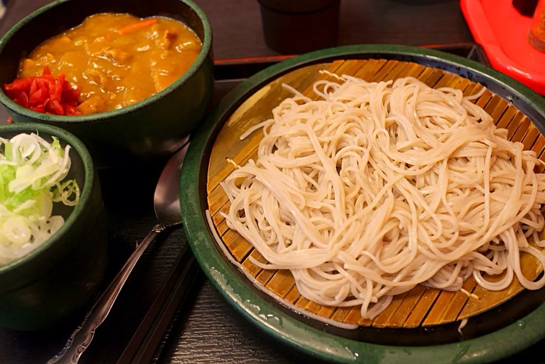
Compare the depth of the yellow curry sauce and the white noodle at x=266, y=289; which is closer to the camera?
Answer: white noodle
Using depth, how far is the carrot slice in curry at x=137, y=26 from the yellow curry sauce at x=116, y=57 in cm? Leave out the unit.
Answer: 3.8
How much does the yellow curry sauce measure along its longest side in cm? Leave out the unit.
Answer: 11.9
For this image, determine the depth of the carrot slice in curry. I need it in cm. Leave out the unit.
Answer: 39.9
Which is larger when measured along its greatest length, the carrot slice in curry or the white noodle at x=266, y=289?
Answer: white noodle
